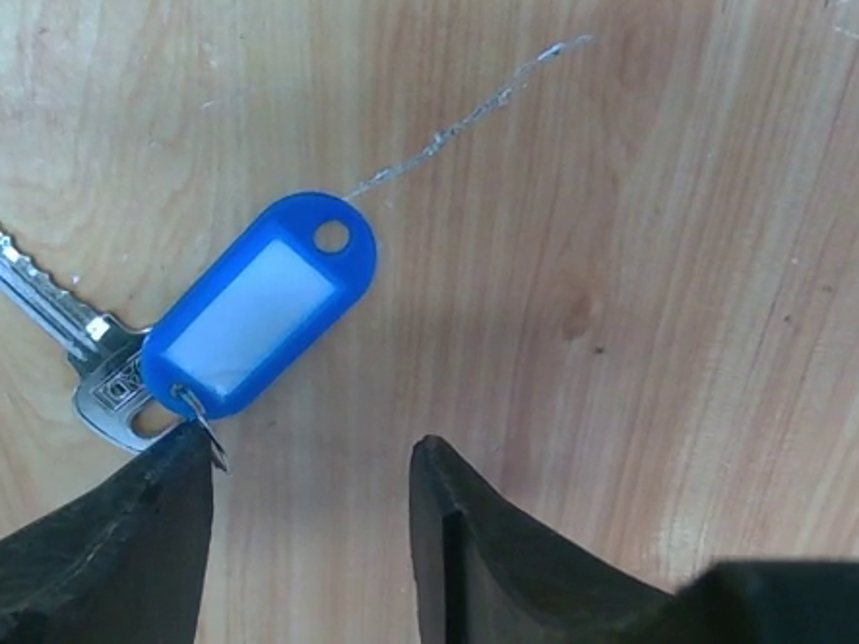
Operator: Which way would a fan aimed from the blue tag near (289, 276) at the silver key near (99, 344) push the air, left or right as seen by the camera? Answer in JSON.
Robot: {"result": "left"}
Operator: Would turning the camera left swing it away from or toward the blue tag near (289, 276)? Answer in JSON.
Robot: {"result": "toward"}
